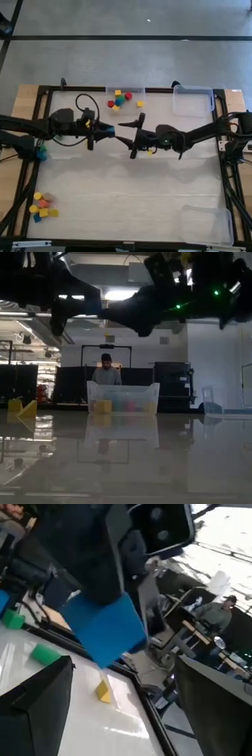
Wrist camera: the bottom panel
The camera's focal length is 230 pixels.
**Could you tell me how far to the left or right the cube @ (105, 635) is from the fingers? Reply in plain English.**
Something like 7 mm left.

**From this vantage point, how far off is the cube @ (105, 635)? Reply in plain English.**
About 125 mm from the camera.

